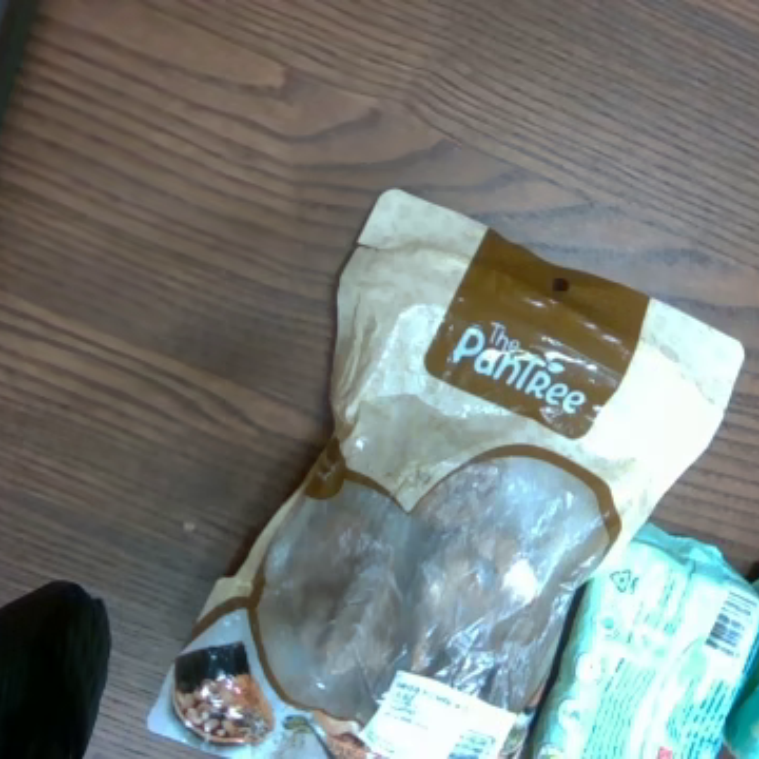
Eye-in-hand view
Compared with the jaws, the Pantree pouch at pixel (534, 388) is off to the right.
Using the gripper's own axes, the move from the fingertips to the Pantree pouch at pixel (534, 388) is 0.039 m right, 0.041 m down and 0.154 m forward.
